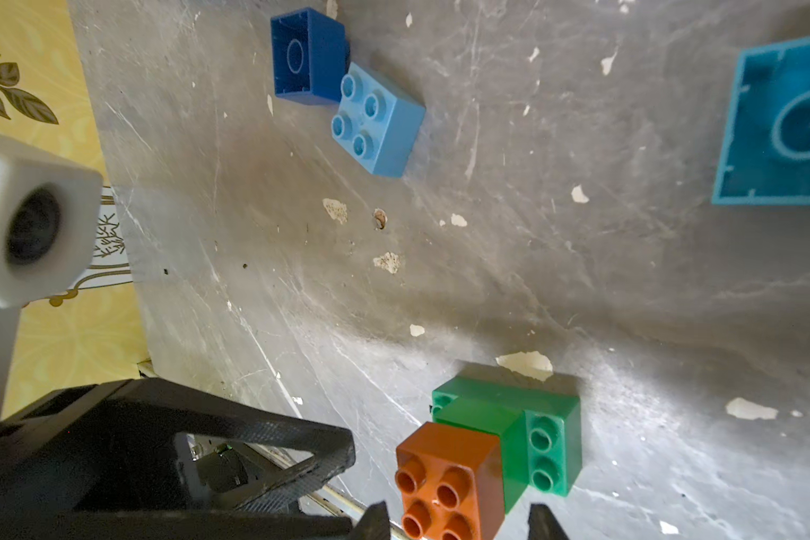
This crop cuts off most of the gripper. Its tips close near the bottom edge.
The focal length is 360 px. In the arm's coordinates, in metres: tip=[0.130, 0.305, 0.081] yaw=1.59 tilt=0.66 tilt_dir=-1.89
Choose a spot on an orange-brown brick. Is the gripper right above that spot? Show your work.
Orange-brown brick: at (447, 476)
Where the gripper would land: (499, 473)
Offset right in the image ≈ -0.012 m
Offset up in the image ≈ 0.001 m
Image right, in the arm's axes = (cos(yaw), sin(yaw)) = (cos(1.59), sin(1.59)) = (-0.019, 1.000)
Image up, in the arm's axes = (-sin(yaw), cos(yaw)) = (-1.000, -0.019)
Move = offset right × image right + offset up × image up = -0.012 × (-0.019, 1.000) + 0.001 × (-1.000, -0.019) = (-0.001, -0.012) m
Target = tip + move = (0.130, 0.305) + (-0.001, -0.012) = (0.129, 0.293) m
Distance to move = √((-0.001)² + (-0.012)²) = 0.012 m
Lined up (within 0.02 m)? 0.012 < 0.02, so yes
